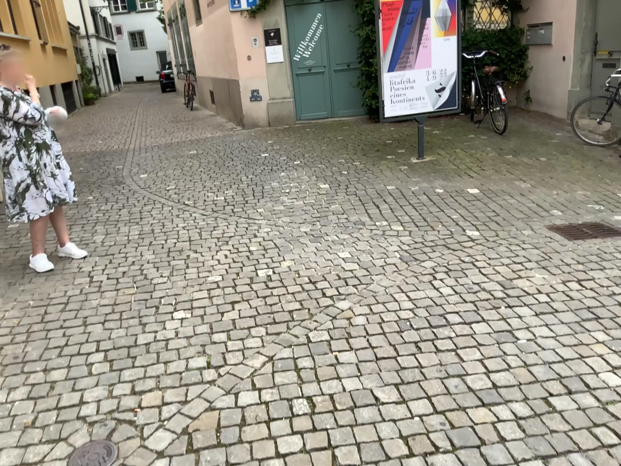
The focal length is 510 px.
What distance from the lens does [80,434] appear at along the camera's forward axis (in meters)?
2.16

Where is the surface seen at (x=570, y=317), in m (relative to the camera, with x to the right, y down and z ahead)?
(1.48, 0.47, 2.87)

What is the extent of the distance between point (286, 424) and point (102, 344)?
1245 mm

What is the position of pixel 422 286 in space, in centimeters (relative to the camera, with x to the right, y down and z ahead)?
(76, 34, 332)

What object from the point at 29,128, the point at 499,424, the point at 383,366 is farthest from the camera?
the point at 29,128

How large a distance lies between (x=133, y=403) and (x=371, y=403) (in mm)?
1073

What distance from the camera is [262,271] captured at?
366cm

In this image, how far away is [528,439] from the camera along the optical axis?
2.02m

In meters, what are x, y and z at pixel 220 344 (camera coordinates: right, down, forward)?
(-0.46, 0.60, 2.78)

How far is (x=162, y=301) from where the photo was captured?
329 cm

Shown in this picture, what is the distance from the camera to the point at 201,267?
3.79 m

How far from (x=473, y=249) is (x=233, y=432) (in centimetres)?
245

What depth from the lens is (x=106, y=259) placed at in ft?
13.2

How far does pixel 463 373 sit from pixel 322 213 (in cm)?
267

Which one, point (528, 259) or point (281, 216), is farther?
point (281, 216)

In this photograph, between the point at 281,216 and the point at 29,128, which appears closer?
the point at 29,128

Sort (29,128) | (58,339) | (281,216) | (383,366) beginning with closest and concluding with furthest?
(383,366) < (58,339) < (29,128) < (281,216)

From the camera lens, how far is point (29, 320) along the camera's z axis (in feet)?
10.3

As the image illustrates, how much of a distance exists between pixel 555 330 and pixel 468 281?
0.69 metres

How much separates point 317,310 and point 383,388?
2.71 ft

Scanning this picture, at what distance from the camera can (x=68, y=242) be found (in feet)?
13.4

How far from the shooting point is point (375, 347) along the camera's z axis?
269cm

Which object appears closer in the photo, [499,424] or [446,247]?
[499,424]
